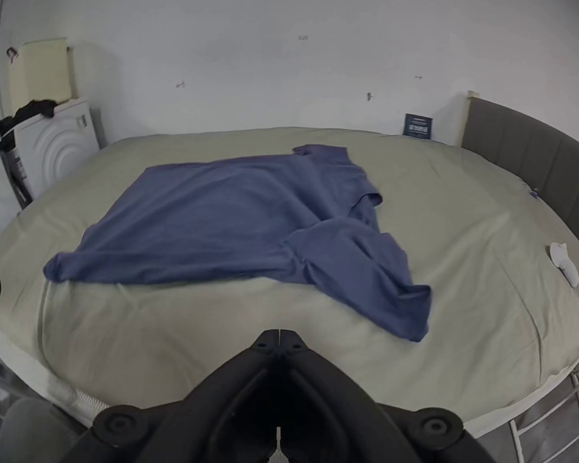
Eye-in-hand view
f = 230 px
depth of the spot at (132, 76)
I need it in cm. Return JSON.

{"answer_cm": 89.4}

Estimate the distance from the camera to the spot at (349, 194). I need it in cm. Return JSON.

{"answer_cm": 47.4}

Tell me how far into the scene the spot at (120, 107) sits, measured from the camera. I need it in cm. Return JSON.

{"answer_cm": 99.5}

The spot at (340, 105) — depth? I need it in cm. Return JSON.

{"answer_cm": 104.2}

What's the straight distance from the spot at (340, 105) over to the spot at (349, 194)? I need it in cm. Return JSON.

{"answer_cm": 81.0}

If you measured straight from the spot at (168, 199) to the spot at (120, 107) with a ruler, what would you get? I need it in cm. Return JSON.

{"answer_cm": 116.8}

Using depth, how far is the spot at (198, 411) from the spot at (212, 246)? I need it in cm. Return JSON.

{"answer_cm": 30.1}

